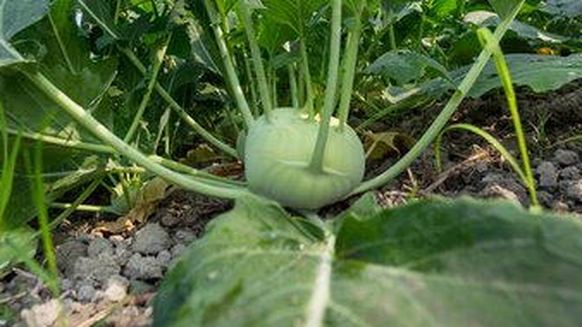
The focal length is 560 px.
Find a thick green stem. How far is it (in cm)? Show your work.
Position in the image: (135, 154)
Edge pixels: (26, 74), (233, 198)
Apparent span = sqrt((233 - 26)^2 + (198 - 74)^2) = 241 px
Physical span: about 15.2 cm
Depth = focal length * physical span / apparent span = 560 * 15.2 / 241 = 35.3 cm
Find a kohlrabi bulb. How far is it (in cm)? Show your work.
Position in the image: (293, 160)
Edge pixels: (245, 147), (362, 174)
Apparent span = sqrt((362 - 245)^2 + (174 - 147)^2) = 120 px
Physical span: about 7.4 cm
Depth = focal length * physical span / apparent span = 560 * 7.4 / 120 = 34.5 cm
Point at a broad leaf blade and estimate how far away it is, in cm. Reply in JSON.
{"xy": [391, 300], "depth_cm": 19.2}
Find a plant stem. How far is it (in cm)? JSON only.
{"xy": [333, 43], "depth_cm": 34.1}
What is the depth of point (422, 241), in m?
0.216
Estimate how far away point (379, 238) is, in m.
0.231
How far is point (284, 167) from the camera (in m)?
0.337
